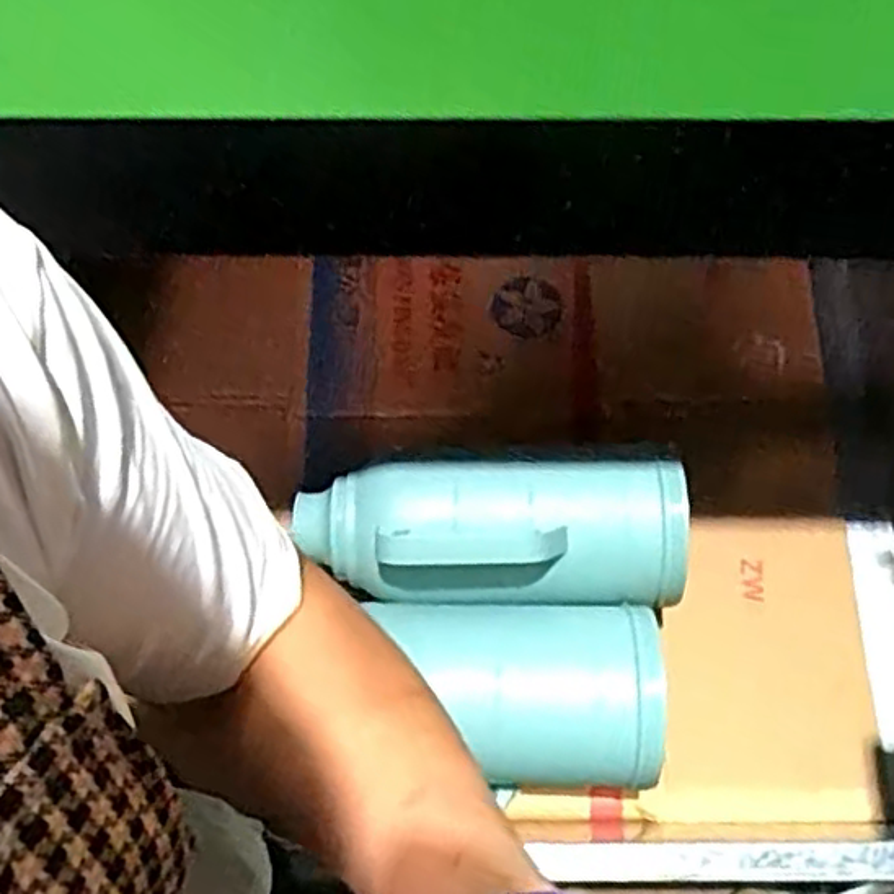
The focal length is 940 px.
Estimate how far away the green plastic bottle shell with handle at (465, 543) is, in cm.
85.1
